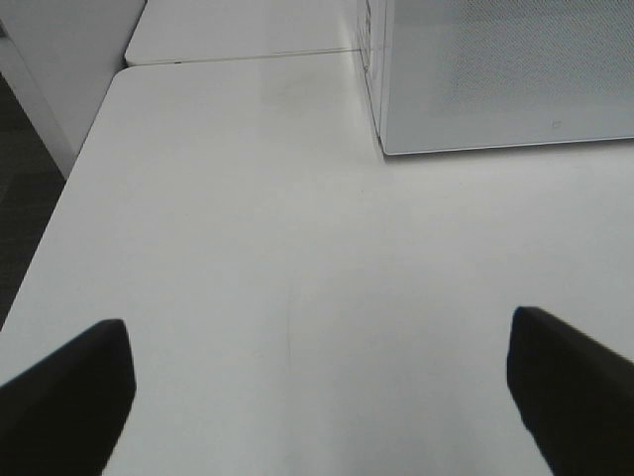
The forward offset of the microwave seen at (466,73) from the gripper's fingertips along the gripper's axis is 357 millimeters.
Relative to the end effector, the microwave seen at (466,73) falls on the right.
